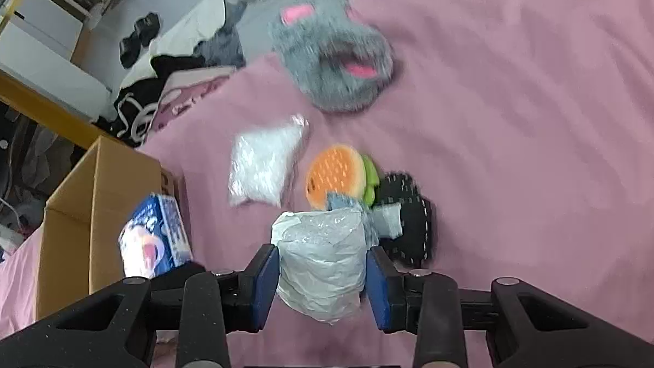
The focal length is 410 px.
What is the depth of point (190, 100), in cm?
111.9
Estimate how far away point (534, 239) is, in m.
0.208
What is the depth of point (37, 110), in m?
0.882
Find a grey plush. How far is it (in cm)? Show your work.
Location: (335, 58)
Edge pixels: (294, 6), (373, 101)
Apparent span = √((373 - 294)² + (101 - 6)²) = 124 px
Real span ≈ 9.6 cm
Distance from the camera = focal length · real span / apparent span = 410 · 9.6 / 124 = 31.7 cm
